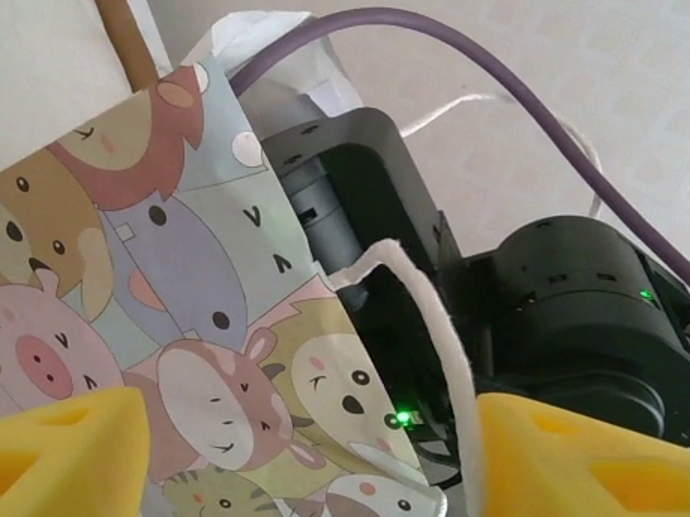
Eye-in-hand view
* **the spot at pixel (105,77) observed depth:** 48 centimetres
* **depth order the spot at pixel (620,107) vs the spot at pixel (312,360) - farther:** The spot at pixel (620,107)
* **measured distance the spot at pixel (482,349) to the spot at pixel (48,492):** 15 centimetres
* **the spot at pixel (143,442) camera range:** 9 centimetres
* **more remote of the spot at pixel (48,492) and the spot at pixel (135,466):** The spot at pixel (135,466)
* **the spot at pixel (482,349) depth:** 19 centimetres
